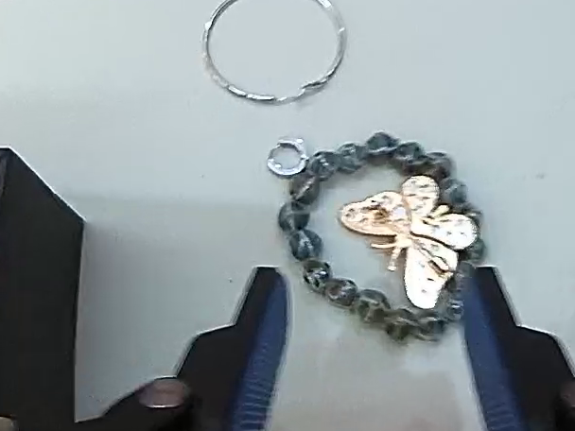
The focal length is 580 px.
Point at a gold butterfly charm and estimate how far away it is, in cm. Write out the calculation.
Location: (426, 232)
Endpoints: (382, 192), (453, 273)
Size in pixels = √((453 - 382)² + (273 - 192)²) = 108 px
Actual size ≈ 3.4 cm
Depth = focal length × actual size / size in pixels = 580 × 3.4 / 108 = 18.3 cm
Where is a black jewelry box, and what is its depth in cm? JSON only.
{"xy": [37, 335], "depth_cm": 12.6}
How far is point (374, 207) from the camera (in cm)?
18.1
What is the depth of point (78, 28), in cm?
19.8
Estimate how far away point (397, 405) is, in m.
0.158
